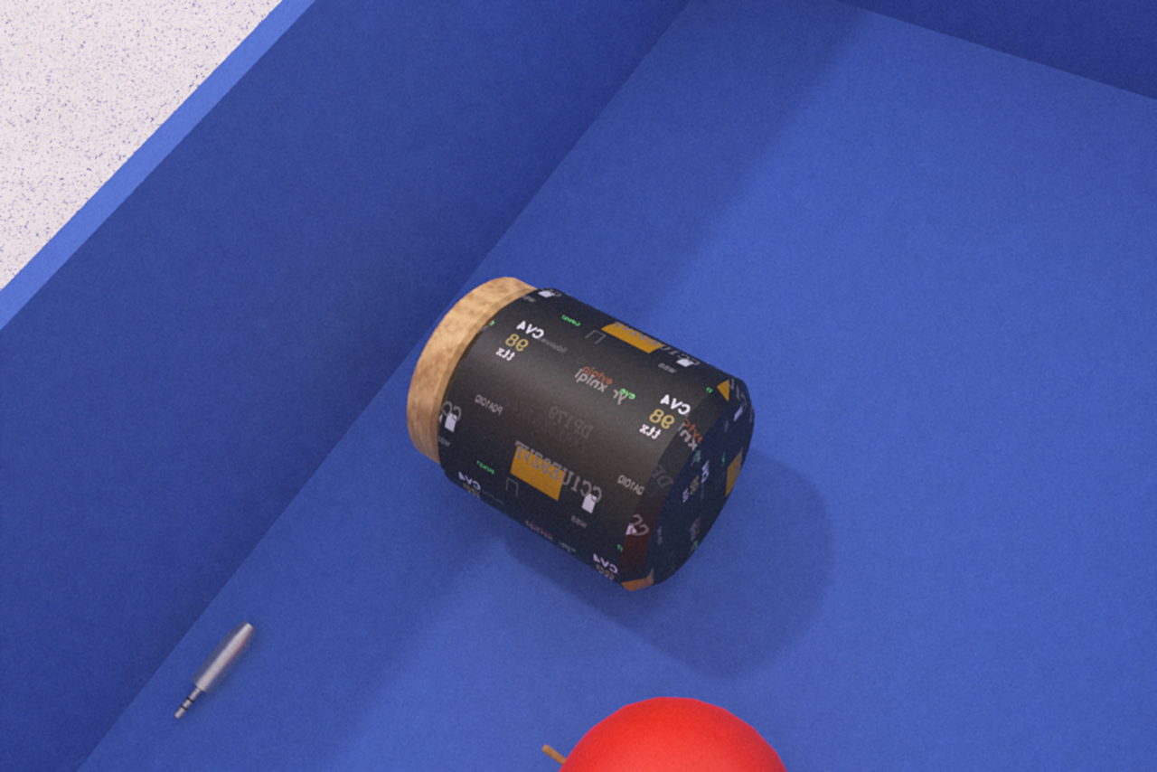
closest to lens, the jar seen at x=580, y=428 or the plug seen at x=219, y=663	the jar
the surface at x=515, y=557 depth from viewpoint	41.5 centimetres
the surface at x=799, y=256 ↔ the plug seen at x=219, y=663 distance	28.9 centimetres
